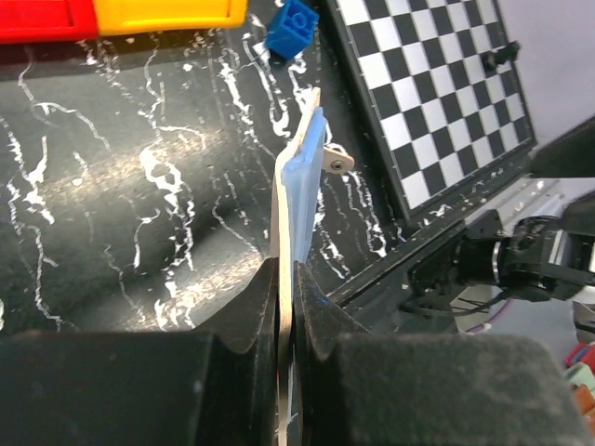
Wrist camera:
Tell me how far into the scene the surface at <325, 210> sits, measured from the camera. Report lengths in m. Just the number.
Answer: 0.387
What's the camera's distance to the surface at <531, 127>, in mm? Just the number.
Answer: 555
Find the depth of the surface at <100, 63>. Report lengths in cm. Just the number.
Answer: 28.8
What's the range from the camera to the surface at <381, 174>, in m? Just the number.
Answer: 0.420
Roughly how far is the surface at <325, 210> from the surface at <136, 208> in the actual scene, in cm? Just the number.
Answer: 18.7
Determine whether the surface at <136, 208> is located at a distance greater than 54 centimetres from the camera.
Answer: no
